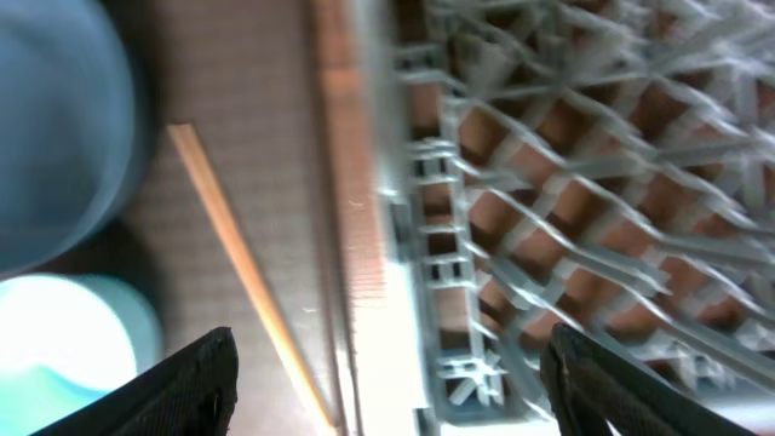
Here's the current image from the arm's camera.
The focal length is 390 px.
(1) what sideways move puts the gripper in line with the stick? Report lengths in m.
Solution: 0.142 meters left.
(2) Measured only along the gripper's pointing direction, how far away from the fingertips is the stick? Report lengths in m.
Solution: 0.200 meters.
